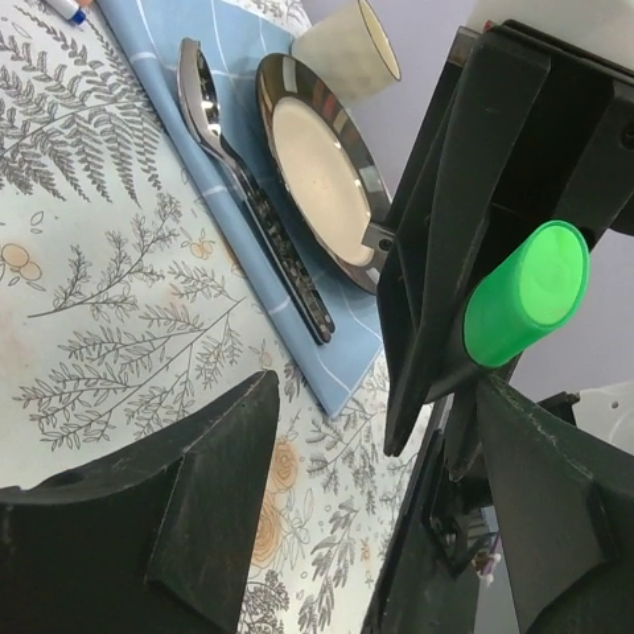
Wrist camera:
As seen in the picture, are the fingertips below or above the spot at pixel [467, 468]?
above

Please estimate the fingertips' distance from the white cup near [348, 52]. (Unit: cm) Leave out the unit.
44.1

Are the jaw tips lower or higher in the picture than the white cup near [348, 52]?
lower

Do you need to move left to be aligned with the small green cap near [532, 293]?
no

